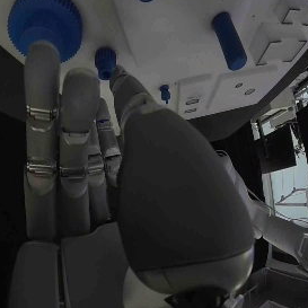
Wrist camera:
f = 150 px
The distance between the camera and pixel (116, 2) comes out to 75mm.
In this image, the depth of the blue gear at (43, 24) is roughly 67mm.
The range from the camera to pixel (103, 7) is 87mm.
Seen from the camera, pixel (75, 38) lies at a depth of 95mm.
Of pixel (220, 105) and pixel (138, 27), the lower depth value goes to pixel (138, 27).
Along the camera's viewing axis, pixel (138, 59) is 131mm out.
The actual distance between pixel (103, 7) and the blue gear at (43, 24) is close to 46mm.
